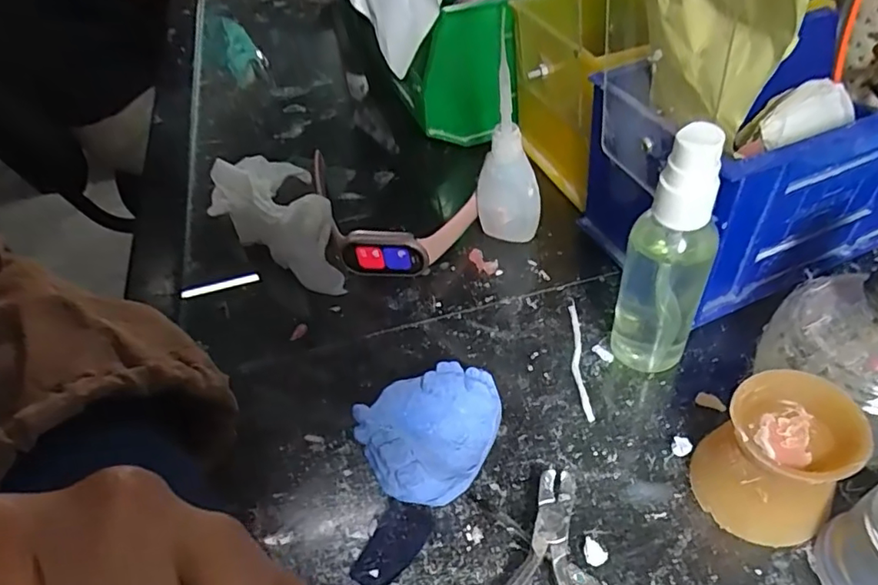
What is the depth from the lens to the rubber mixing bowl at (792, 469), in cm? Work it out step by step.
Opposite edges: (833, 384), (726, 532)
True size parallel to the image plane ~ 6.8 cm
Size in the image = sqrt((833 - 726)**2 + (532 - 384)**2) = 183 px
Focal length ~ 570 px
Depth = focal length * true size / size in the image = 570 * 6.8 / 183 = 21.2 cm
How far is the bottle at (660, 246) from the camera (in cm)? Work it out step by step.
Opposite edges: (712, 123), (631, 368)
True size parallel to the image plane ~ 10.6 cm
Size in the image = sqrt((712 - 631)**2 + (368 - 123)**2) = 258 px
Depth = focal length * true size / size in the image = 570 * 10.6 / 258 = 23.4 cm
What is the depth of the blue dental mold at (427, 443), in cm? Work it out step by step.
Opposite edges: (353, 430), (498, 430)
True size parallel to the image plane ~ 6.1 cm
Size in the image = 498 - 353 = 145 px
Depth = focal length * true size / size in the image = 570 * 6.1 / 145 = 24.0 cm
